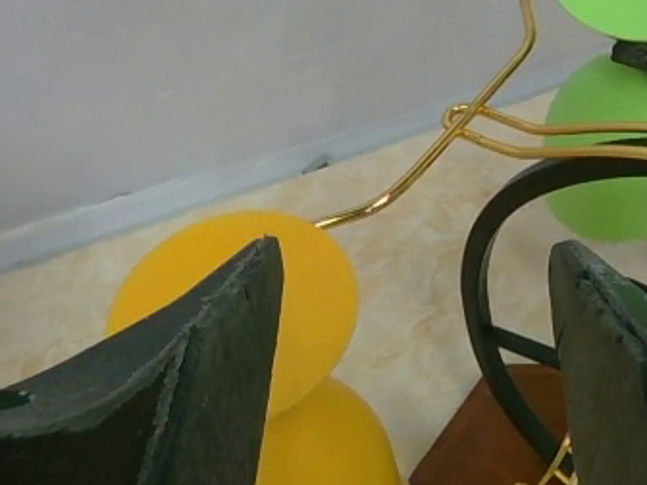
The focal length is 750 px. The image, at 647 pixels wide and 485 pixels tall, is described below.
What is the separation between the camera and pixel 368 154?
62.4 cm

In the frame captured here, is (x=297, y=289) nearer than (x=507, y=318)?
Yes

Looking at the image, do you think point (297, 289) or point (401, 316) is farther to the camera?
point (401, 316)

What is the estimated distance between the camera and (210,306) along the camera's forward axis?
112mm

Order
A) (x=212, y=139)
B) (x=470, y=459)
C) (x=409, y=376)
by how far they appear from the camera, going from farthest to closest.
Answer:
(x=212, y=139), (x=409, y=376), (x=470, y=459)

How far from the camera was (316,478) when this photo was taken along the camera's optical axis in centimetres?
28.6

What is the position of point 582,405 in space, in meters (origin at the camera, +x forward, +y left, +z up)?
(0.119, -0.041, -0.026)

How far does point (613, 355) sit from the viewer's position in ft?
0.32

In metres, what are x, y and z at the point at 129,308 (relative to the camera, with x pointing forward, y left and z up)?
(0.241, 0.058, -0.020)

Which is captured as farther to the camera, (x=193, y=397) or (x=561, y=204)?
(x=561, y=204)

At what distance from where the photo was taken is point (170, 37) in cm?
53.2

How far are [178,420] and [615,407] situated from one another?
56 mm

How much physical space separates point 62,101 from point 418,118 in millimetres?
285

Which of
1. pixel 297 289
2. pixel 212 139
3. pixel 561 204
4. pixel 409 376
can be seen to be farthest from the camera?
pixel 212 139

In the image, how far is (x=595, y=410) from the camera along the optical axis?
0.361 ft

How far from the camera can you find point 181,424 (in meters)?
0.09

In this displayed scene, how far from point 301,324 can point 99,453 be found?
0.514 ft

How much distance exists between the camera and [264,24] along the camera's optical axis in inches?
21.54

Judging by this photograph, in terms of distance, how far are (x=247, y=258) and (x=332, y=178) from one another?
479mm

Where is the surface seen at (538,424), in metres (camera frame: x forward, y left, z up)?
(0.404, -0.115, -0.097)

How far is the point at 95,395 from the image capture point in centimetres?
8.2

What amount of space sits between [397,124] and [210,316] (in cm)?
55.6

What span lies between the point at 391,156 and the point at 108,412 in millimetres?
556
